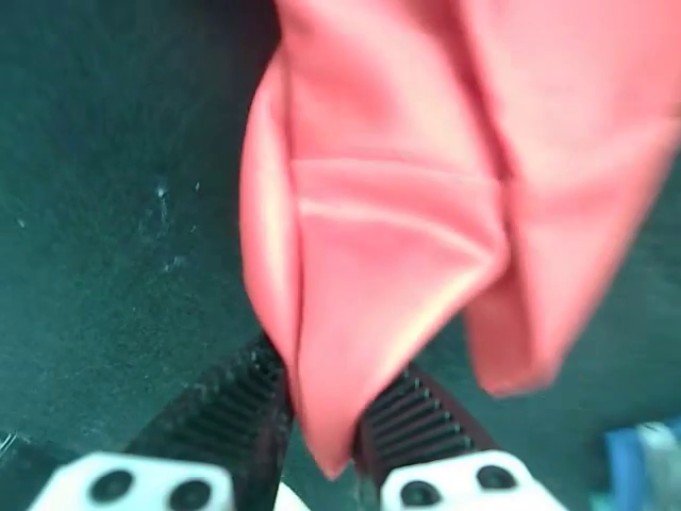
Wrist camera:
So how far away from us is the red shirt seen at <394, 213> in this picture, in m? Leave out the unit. 0.123
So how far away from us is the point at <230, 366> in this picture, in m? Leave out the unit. 0.105
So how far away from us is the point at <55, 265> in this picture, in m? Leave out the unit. 0.209
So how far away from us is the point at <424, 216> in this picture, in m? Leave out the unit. 0.123
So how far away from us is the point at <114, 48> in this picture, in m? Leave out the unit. 0.168
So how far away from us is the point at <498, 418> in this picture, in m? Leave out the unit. 0.236
